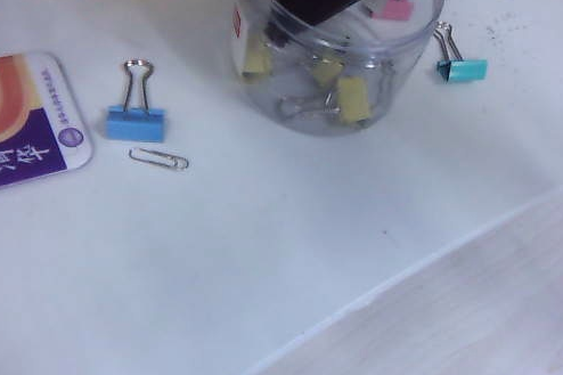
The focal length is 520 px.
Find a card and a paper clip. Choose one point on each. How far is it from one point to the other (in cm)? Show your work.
Card: pixel (6, 120), depth ≈ 23.9 cm
Paper clip: pixel (160, 157), depth ≈ 25.4 cm
Gap across the image ≈ 6.7 cm
Depth gap = 25.4 − 23.9 = 1.5 cm
Straight-line distance = √(gap across the image² + depth gap²) = √(6.7² + 1.5²) = 6.9 cm
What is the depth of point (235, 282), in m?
0.24
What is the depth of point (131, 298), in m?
0.23
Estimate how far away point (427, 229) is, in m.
0.28
